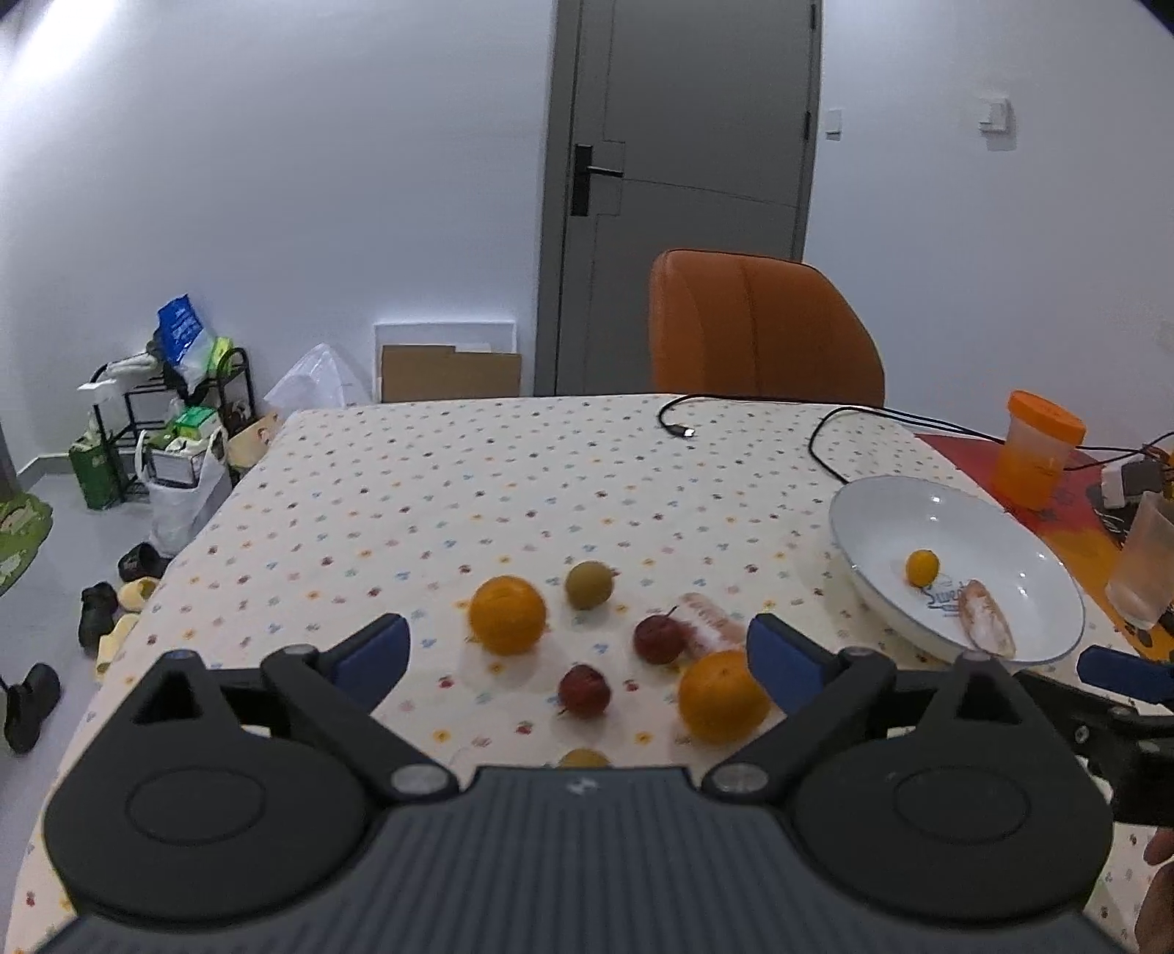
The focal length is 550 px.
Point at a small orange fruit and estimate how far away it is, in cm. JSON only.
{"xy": [507, 610], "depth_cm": 25.1}
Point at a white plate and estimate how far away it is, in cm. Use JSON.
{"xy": [882, 518], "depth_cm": 36.1}
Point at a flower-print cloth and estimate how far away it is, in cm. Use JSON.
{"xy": [368, 511], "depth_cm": 36.6}
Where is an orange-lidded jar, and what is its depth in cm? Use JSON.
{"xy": [1045, 432], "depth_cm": 40.1}
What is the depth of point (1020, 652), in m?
0.249
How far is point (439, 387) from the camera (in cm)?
167.2
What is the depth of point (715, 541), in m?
0.361
